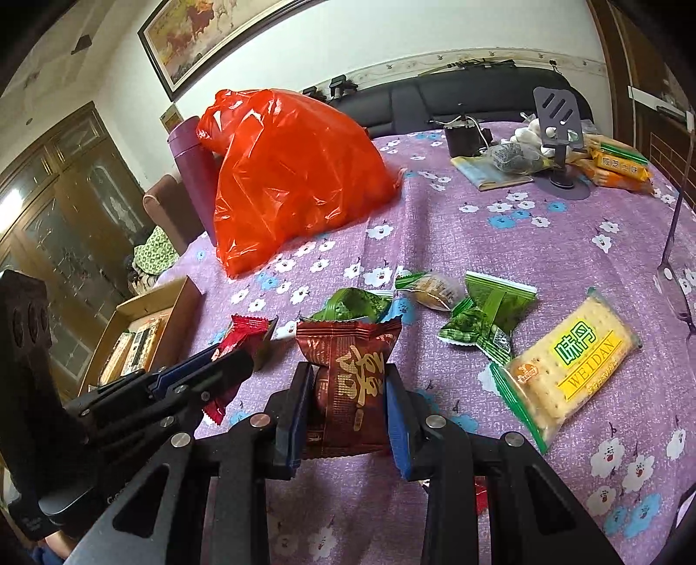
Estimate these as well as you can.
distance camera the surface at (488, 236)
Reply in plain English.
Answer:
The distance between the lens and the surface at (488, 236) is 215 millimeters.
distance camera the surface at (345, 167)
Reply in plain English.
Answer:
The distance between the lens and the surface at (345, 167) is 274 millimeters.
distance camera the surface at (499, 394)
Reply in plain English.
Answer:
The distance between the lens and the surface at (499, 394) is 132 millimeters.
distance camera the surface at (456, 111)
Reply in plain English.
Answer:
The distance between the lens and the surface at (456, 111) is 962 millimeters.
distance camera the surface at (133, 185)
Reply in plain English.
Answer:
The distance between the lens and the surface at (133, 185) is 2288 millimeters.
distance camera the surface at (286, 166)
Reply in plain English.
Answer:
The distance between the lens and the surface at (286, 166) is 264 millimeters.
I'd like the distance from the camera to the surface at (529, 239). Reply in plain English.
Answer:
The distance between the camera and the surface at (529, 239) comes out to 193 millimeters.
